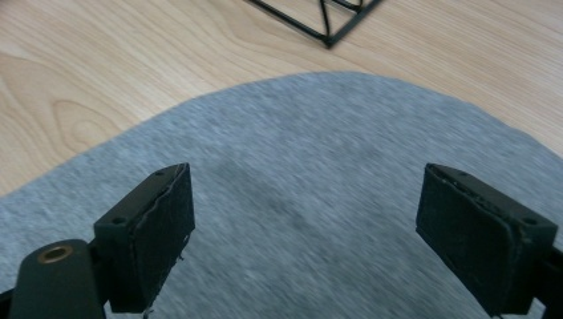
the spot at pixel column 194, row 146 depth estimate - 5 inches
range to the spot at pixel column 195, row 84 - 6 inches
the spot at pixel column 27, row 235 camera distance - 4 inches
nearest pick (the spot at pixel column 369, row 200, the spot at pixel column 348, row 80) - the spot at pixel column 369, row 200
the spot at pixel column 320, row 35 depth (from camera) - 7 inches
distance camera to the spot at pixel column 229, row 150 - 5 inches
